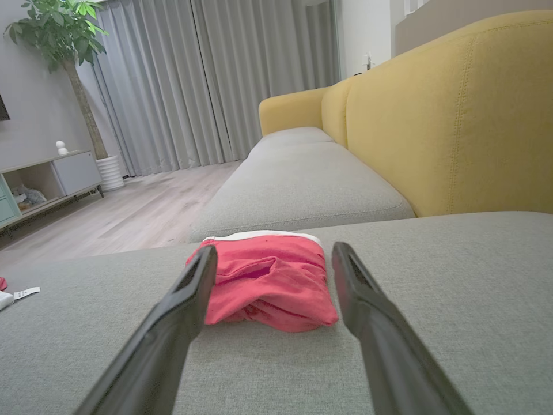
What's farther from the viewpoint: the surface at (549,268) or the surface at (200,33)? Tell me briefly.
The surface at (200,33) is the farther one.

At what distance from the camera does the surface at (545,325) appear? Tell me briefly.
Looks like 226 mm.

how far away is the surface at (157,266) from the surface at (184,78)
Tell me briefly.
They're about 3707 mm apart.

Let me know the depth of the surface at (385,182). Tell me briefly.
The surface at (385,182) sits about 797 mm away.

Camera-to-surface at (157,266) range? Tell me briefly.
Around 433 mm.

